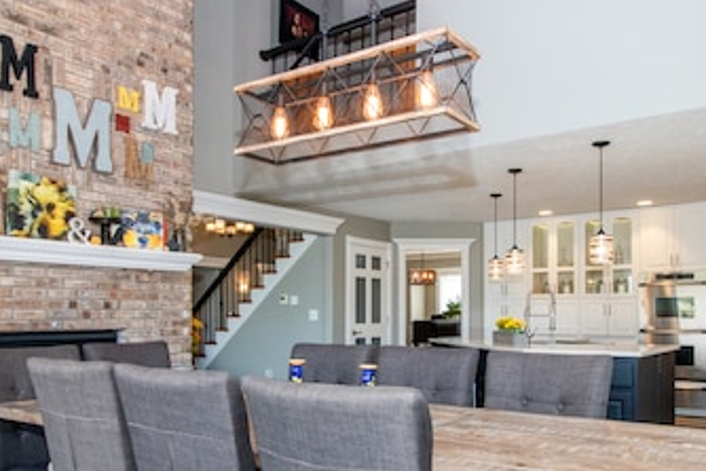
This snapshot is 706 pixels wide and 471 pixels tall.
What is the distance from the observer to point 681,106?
4181 mm

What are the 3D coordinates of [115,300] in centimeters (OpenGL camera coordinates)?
(-172, -49, -477)

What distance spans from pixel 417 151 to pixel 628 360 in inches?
88.0

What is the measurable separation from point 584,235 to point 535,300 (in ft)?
3.34

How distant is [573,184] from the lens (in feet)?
21.3

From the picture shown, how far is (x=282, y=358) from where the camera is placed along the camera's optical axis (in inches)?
303

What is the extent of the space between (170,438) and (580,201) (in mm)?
6670

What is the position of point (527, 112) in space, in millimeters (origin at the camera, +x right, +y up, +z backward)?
(1229, 842, -4808)

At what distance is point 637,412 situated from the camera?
4.40 metres

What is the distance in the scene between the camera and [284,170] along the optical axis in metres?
6.25

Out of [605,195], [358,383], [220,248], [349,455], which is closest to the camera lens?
[349,455]

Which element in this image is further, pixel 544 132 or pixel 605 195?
pixel 605 195

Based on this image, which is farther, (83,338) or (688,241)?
(688,241)

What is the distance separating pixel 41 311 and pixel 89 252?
0.50m

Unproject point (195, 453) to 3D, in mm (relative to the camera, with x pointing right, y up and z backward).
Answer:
(-387, -537, -1579)

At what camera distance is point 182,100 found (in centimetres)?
552

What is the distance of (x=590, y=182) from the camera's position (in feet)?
21.0

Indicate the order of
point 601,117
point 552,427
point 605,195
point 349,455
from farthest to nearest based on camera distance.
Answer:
1. point 605,195
2. point 601,117
3. point 552,427
4. point 349,455

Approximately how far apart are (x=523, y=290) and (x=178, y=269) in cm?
505

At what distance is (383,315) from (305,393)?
7338 millimetres

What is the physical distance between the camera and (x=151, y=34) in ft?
17.6

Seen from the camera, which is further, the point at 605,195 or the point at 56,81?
the point at 605,195

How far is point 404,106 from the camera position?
5.46 metres
